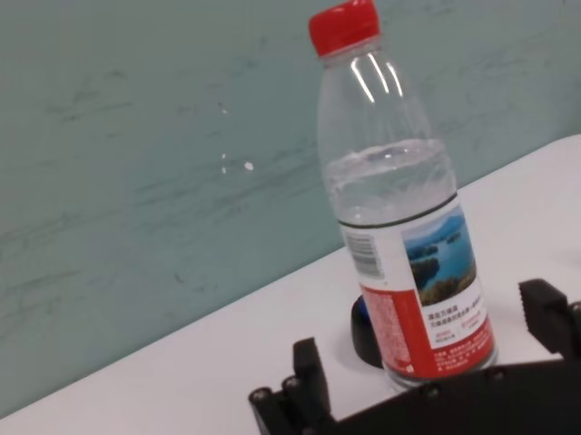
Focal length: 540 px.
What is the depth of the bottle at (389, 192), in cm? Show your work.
Physical span ≈ 6.2 cm
Edges: (333, 210), (453, 172)
Span in the image = √((453 - 333)² + (210 - 172)²) = 126 px
Depth = focal length · physical span / span in the image = 540 · 6.2 / 126 = 26.6 cm
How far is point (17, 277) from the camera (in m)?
0.461
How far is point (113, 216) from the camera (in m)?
0.491
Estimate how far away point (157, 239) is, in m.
0.512
